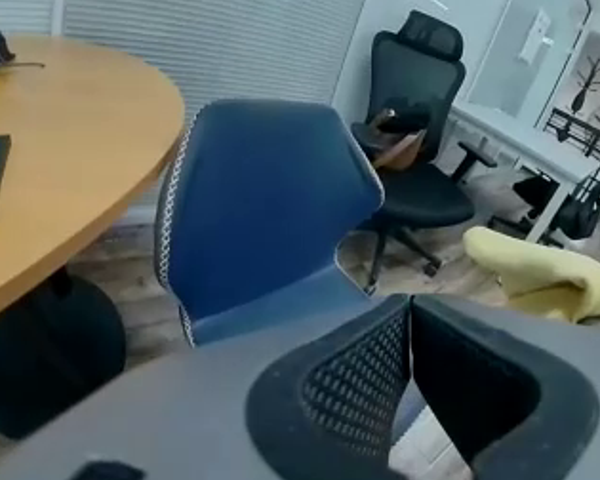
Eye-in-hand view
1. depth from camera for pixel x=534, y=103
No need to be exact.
It's about 208 centimeters away.
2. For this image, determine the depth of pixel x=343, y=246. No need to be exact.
Pixel x=343, y=246 sits about 141 centimeters away.
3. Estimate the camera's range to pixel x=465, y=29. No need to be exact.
It's 112 centimeters away.
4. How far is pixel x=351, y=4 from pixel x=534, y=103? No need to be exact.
That's roughly 260 centimeters.
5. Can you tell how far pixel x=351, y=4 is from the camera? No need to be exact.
88 centimeters.
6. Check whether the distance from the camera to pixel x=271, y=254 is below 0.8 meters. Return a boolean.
True
